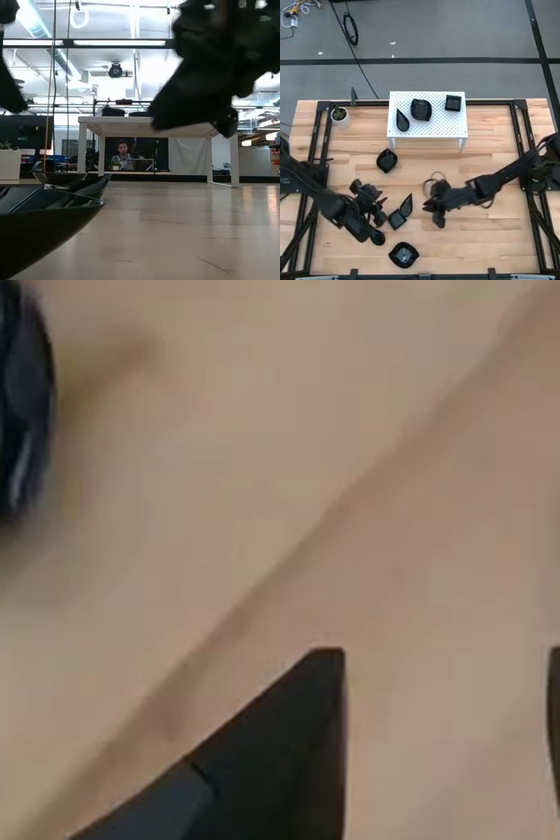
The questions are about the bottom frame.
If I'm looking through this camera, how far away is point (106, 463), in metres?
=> About 0.242 m.
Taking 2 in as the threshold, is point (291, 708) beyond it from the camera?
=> Yes.
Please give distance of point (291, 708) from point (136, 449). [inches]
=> About 6.6 in.
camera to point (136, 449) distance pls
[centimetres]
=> About 24.4 cm.
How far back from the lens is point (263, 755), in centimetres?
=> About 7.7 cm.
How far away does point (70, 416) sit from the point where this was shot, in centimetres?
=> About 25.0 cm.
